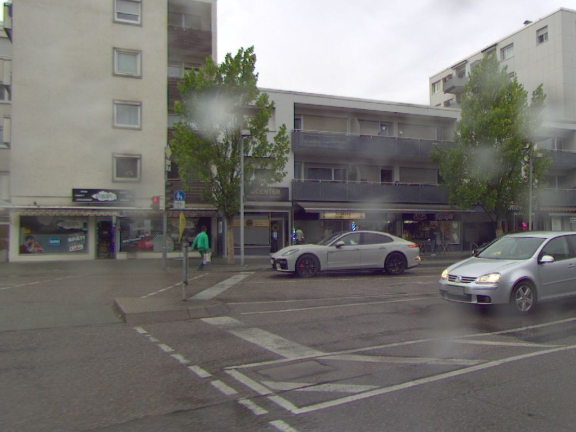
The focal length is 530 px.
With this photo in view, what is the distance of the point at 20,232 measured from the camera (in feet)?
93.0

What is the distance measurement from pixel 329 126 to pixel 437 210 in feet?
28.1

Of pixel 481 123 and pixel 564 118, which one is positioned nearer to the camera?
pixel 481 123

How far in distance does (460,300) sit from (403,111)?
25.9m

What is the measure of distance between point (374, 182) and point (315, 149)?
13.3 ft

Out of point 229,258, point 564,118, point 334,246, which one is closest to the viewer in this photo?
point 334,246

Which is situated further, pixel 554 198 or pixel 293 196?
pixel 554 198

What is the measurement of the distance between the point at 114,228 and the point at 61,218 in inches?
101

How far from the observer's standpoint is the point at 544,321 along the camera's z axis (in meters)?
8.45

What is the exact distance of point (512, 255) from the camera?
9.62 meters

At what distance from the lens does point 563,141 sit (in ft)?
126

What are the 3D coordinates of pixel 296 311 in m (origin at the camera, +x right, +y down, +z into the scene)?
(0.17, 1.68, 9.89)

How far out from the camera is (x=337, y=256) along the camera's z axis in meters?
17.0

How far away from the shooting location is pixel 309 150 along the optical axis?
3211 cm

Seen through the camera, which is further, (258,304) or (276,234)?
(276,234)

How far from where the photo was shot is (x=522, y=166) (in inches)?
1160

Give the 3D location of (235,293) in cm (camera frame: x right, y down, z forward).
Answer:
(-115, 168, 1229)

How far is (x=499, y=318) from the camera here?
8.90 m

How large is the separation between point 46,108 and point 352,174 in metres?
16.6

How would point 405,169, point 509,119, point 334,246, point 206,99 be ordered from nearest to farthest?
1. point 334,246
2. point 206,99
3. point 509,119
4. point 405,169

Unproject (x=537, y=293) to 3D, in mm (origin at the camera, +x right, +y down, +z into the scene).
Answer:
(4654, 1402, 9484)

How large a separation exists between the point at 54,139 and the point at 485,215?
26.8 metres

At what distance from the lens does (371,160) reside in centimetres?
3340
